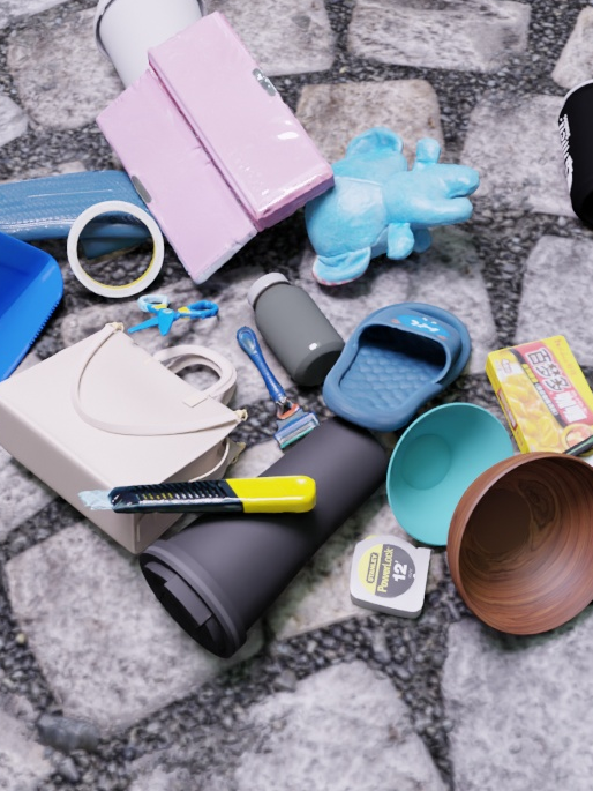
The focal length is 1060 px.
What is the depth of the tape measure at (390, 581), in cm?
87.4
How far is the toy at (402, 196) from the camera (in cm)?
104.1
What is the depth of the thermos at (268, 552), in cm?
86.3
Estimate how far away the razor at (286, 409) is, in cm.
98.6
